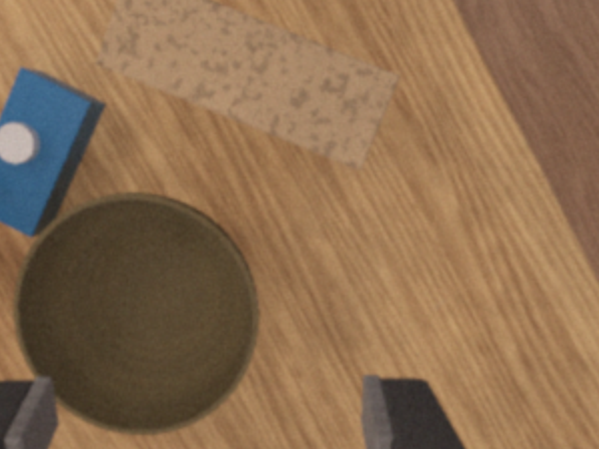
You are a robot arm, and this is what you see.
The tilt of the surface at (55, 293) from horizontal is 58°.
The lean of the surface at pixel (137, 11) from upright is 90°.
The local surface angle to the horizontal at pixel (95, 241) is 46°.
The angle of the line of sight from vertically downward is 8°.
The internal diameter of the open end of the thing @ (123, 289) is 13.5 centimeters.
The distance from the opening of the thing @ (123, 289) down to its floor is 5.9 centimeters.
